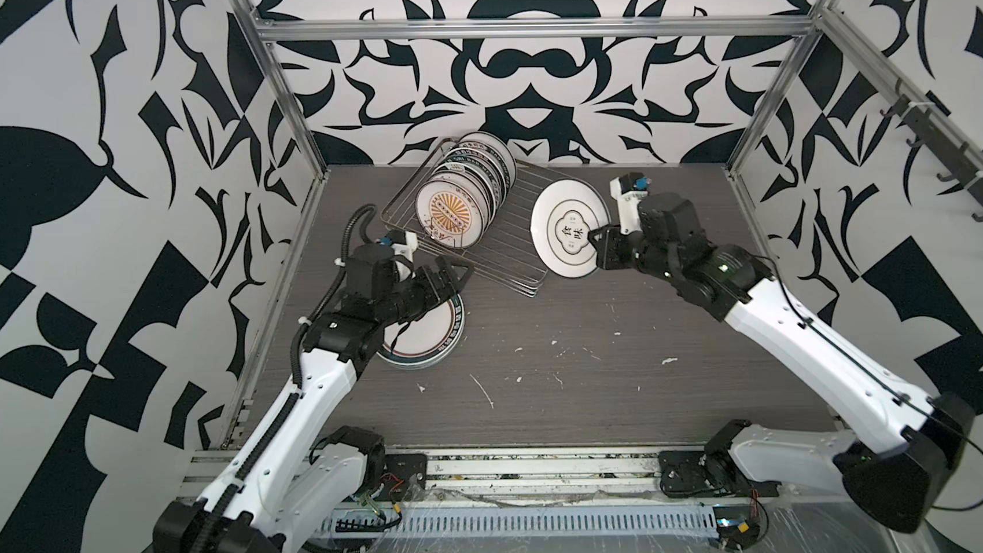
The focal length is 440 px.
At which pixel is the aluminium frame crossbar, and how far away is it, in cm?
(264, 27), 93.1 cm
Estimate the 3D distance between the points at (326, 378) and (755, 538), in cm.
73.4
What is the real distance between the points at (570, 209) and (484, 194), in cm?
26.5
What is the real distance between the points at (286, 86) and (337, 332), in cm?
74.2
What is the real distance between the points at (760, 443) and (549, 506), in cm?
35.0
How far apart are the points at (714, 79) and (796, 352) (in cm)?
79.8
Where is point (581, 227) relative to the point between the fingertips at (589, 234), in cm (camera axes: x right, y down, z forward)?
-1.2, -1.2, 1.0
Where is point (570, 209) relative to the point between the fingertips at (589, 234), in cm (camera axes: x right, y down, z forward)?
-3.1, -4.3, 2.3
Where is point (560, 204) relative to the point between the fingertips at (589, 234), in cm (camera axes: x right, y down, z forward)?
-4.6, -5.3, 4.2
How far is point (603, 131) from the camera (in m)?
1.187
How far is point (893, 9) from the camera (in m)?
0.769
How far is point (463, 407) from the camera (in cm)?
84.0
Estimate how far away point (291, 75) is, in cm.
105.1
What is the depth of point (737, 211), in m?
1.156
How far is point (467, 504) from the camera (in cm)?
73.2
